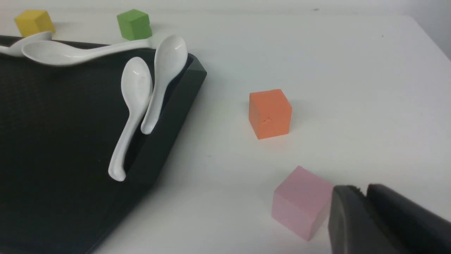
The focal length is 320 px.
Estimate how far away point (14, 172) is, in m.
0.294
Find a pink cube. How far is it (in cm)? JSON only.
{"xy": [299, 200], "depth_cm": 22.3}
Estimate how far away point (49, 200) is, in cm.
27.2
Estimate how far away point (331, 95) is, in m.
0.373
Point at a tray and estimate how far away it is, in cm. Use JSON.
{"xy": [53, 141], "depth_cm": 32.3}
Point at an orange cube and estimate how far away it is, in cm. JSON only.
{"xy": [269, 112], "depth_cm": 30.0}
